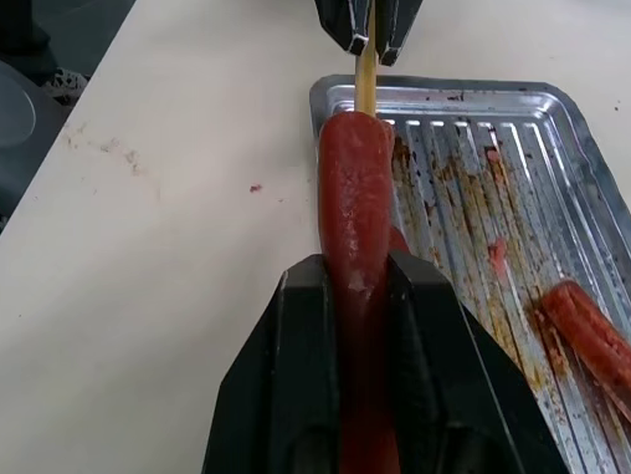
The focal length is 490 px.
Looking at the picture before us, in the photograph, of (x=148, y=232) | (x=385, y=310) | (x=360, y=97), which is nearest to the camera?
(x=385, y=310)

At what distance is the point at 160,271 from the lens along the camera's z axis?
0.18 metres

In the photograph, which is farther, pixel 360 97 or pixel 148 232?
pixel 148 232

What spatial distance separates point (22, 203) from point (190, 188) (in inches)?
2.43

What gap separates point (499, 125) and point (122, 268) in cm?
18.4

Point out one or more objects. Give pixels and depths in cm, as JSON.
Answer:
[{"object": "sausage", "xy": [355, 208], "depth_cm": 9.0}]

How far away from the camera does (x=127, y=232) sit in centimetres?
18.8

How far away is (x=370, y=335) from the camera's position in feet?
0.28

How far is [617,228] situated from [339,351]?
0.617 ft

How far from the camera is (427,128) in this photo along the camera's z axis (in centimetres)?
22.9

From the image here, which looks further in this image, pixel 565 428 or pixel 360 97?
pixel 565 428

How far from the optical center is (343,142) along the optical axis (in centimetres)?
9.5

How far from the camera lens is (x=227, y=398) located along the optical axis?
64mm

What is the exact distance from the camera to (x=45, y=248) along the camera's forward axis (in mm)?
180

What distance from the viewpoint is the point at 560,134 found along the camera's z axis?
23.8cm

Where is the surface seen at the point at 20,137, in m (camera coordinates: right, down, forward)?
(-0.205, -0.069, 0.344)

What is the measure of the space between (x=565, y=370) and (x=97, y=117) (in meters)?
0.22

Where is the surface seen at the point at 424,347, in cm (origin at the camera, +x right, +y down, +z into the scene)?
(1.4, 1.5, 6.5)
